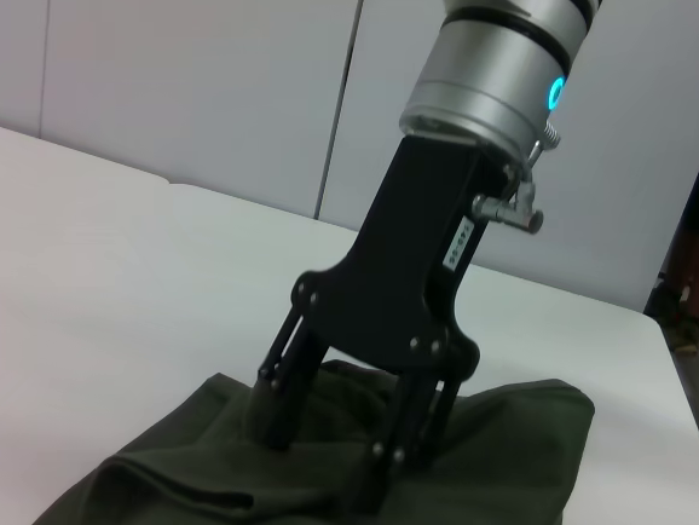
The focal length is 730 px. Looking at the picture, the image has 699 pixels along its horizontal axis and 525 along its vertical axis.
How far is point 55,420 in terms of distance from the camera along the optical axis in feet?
1.329

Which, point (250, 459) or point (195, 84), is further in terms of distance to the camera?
point (195, 84)

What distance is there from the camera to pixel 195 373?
484 millimetres

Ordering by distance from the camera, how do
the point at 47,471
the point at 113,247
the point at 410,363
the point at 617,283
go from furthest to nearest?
the point at 617,283
the point at 113,247
the point at 47,471
the point at 410,363

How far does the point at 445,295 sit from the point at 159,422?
20.1cm

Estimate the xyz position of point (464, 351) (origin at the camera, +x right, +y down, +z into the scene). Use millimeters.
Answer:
(48, 37, 309)

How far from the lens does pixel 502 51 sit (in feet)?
0.993

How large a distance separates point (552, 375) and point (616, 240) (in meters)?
0.259

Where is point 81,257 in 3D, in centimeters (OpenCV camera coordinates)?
(-22.7, -0.5, 62.5)

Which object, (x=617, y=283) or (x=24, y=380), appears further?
(x=617, y=283)

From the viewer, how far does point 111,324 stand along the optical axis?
0.522 m

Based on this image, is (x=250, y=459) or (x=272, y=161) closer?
(x=250, y=459)

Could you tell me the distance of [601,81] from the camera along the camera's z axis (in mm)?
760

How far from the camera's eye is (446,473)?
1.290ft

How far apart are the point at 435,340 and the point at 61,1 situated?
76.7 centimetres

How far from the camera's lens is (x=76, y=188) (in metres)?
0.793

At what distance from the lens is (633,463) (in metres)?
0.495

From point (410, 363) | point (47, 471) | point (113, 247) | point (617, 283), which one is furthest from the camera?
point (617, 283)

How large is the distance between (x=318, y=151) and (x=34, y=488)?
565 millimetres

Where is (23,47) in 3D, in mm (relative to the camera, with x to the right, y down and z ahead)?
(-395, -261, 903)

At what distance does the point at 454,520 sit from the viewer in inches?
14.37

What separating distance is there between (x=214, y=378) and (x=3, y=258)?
234 mm

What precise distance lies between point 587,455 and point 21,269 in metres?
0.440
